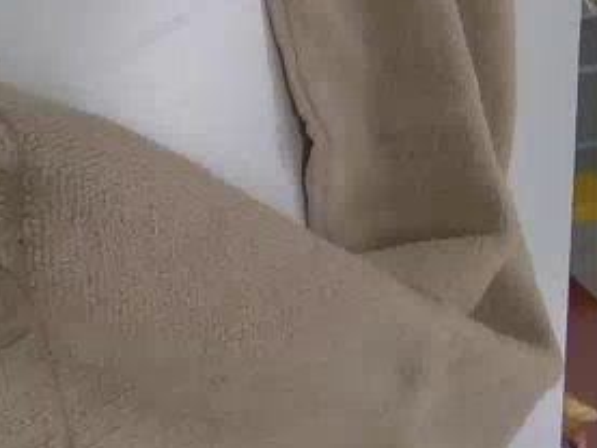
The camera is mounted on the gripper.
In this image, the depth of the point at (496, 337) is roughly 0.36 meters.
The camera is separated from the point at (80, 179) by 0.21 meters.
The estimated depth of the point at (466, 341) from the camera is 0.34 meters.
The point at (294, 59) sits 0.33 meters from the camera.
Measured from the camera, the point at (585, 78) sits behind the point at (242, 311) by 2.17 meters.
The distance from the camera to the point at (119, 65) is 0.27 meters.
